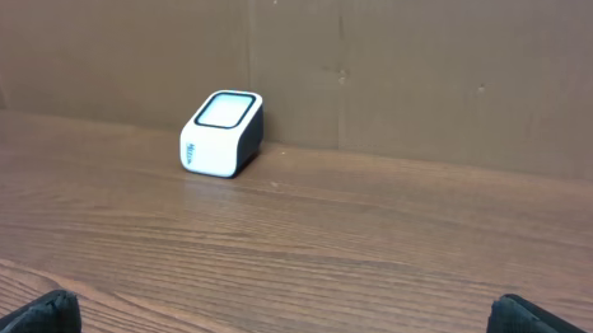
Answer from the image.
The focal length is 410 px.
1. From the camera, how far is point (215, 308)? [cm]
Around 35.1 centimeters.
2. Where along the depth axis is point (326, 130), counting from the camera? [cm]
Around 65.6 centimeters.
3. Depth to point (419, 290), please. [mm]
Around 369 millimeters.
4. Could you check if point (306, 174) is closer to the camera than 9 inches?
No.
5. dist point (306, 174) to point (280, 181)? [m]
Around 0.039 meters.
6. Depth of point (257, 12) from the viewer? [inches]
Around 24.2 inches.
